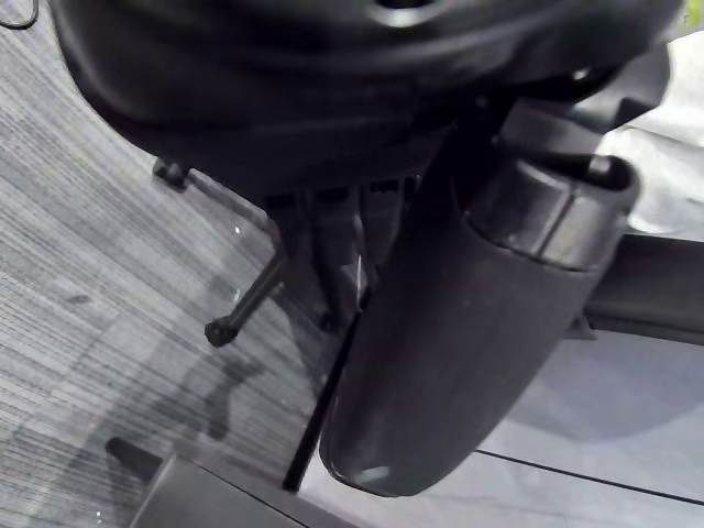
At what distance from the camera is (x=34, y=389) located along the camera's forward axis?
0.513 meters

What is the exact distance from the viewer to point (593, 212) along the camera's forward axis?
0.049 m

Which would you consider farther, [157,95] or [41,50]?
[41,50]

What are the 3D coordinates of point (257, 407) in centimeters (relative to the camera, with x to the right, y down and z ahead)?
(-27.9, 32.8, 84.8)

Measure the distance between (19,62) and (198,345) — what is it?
550 millimetres

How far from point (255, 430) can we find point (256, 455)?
66 millimetres

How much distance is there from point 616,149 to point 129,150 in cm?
75.9

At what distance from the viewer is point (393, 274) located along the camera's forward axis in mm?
66

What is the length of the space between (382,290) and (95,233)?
2.267 ft

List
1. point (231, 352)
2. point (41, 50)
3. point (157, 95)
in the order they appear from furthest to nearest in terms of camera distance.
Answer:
point (231, 352) > point (41, 50) > point (157, 95)

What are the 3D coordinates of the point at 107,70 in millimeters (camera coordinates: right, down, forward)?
(-37, -30, 47)

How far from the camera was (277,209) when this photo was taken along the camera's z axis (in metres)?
0.096

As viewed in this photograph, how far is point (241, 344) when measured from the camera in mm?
806

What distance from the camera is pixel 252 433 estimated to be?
836 millimetres

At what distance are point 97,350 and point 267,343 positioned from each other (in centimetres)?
36.4

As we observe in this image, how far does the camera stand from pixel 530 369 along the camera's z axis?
0.065 metres

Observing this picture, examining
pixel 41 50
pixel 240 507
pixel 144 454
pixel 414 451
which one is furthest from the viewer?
pixel 144 454

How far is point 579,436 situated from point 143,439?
2.674ft

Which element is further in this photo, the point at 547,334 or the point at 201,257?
the point at 201,257

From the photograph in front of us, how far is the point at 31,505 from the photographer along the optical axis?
1.653 feet

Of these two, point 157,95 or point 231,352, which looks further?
point 231,352

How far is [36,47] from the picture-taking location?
49.0 cm

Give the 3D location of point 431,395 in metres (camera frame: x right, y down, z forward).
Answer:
(0.013, 0.024, 0.068)
